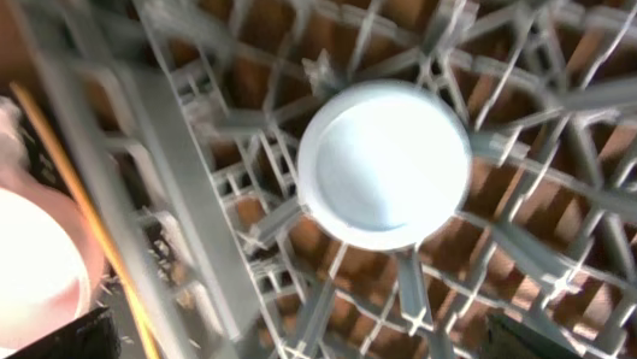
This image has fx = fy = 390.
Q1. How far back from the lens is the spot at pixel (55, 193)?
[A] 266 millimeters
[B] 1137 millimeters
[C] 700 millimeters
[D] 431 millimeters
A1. [A] 266 millimeters

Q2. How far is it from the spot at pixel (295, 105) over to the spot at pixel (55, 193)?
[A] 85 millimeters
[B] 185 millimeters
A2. [B] 185 millimeters

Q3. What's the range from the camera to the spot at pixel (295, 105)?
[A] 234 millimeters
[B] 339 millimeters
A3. [A] 234 millimeters

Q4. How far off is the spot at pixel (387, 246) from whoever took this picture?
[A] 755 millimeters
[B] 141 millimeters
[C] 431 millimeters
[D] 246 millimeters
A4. [B] 141 millimeters

